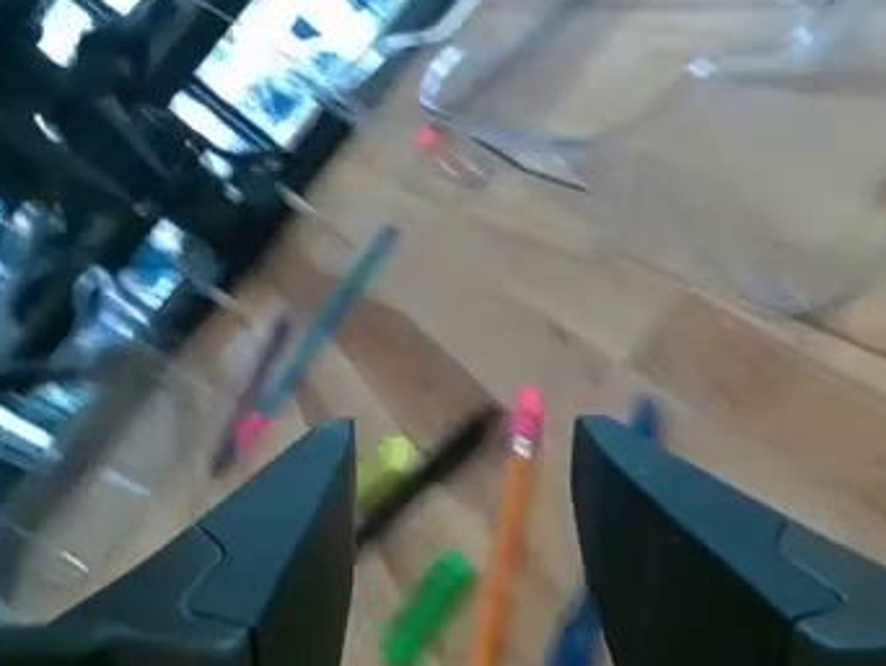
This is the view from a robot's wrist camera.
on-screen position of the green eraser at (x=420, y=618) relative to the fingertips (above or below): below
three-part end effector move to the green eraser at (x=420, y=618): left by 0.000 meters, down by 0.173 meters, forward by 0.167 meters
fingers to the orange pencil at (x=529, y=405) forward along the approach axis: 0.221 meters
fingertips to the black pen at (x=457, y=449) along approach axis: 0.231 meters
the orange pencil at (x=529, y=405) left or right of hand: right
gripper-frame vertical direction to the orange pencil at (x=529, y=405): down
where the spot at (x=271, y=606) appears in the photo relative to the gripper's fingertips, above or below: below
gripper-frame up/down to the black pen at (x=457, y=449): down by 0.134 meters
